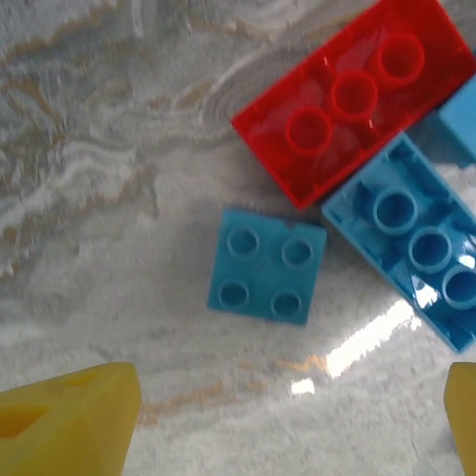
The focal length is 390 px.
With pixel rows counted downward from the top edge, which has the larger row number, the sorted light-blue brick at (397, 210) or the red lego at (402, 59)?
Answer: The sorted light-blue brick.
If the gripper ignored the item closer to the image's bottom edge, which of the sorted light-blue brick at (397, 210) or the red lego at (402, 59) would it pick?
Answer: The red lego.
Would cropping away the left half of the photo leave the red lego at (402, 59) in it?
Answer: Yes.
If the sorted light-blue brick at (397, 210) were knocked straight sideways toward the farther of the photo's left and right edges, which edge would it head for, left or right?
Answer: Left.
